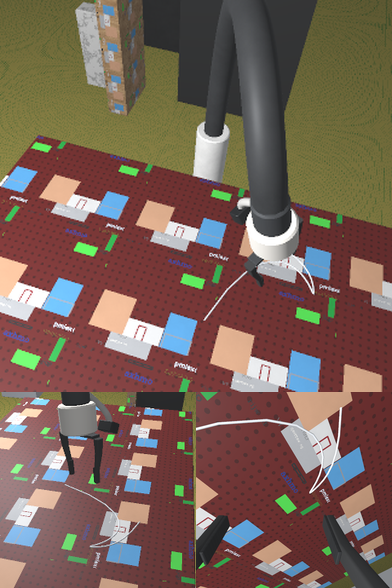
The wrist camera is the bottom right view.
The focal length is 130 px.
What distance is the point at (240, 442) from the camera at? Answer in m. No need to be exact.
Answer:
0.18 m
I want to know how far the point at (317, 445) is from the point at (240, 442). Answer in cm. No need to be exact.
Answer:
11 cm
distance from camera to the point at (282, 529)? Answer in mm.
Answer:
296 mm
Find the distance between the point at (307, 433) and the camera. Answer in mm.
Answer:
195 mm
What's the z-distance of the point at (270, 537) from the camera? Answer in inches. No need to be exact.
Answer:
12 in
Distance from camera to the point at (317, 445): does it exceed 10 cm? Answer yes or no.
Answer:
Yes
